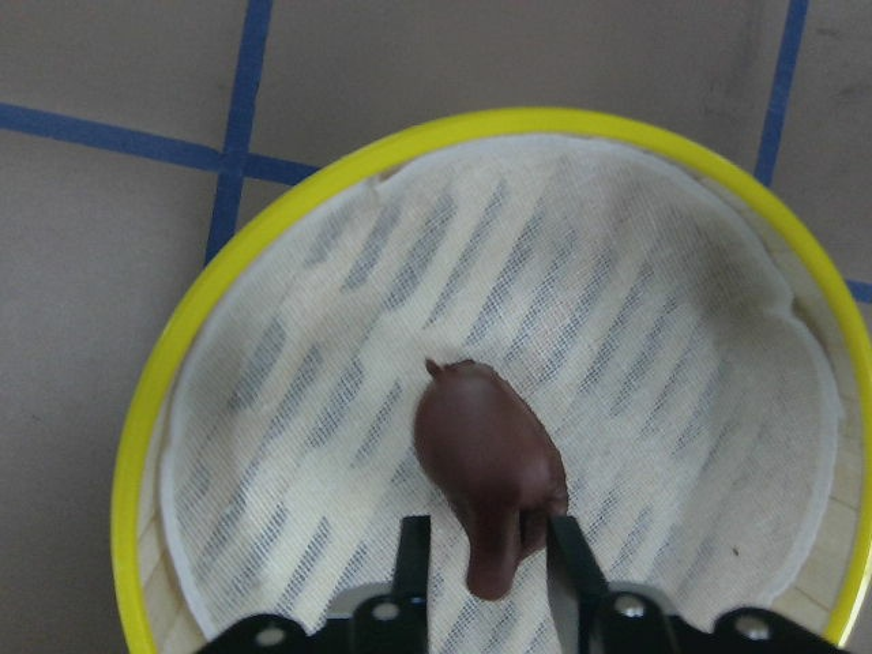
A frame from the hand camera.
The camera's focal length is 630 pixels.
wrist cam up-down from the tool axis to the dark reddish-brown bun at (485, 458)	22 mm up
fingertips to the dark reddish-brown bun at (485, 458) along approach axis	11 mm
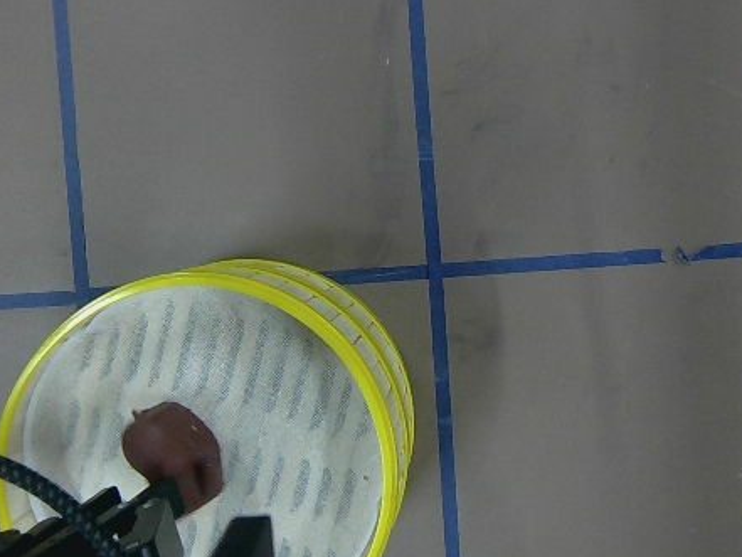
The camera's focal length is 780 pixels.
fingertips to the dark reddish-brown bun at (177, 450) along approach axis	253 mm
